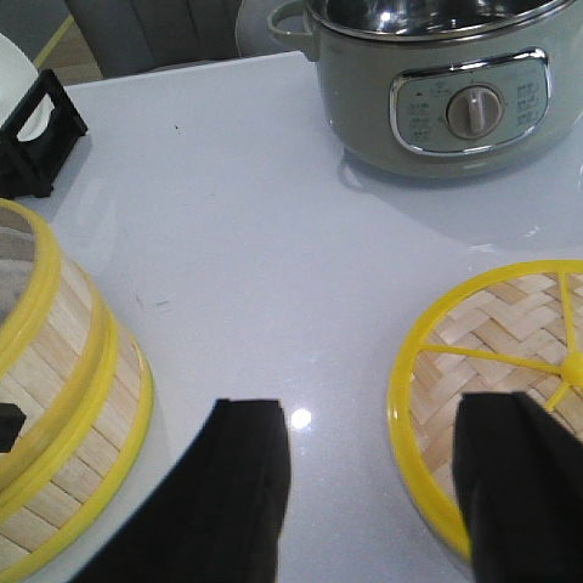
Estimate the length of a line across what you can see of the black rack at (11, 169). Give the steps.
Real span ≈ 7.6 cm
Opposite edges: (4, 124), (56, 175)
Span in the image = sqrt((56 - 4)^2 + (175 - 124)^2) = 73 px
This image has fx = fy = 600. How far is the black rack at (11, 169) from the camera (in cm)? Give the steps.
Distance from the camera = focal length * real span / span in the image = 600 * 7.6 / 73 = 62.5 cm
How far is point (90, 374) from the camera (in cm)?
35.9
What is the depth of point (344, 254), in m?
0.495
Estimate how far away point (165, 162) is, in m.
0.628
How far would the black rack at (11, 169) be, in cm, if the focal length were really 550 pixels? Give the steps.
Distance from the camera = focal length * real span / span in the image = 550 * 7.6 / 73 = 57.3 cm
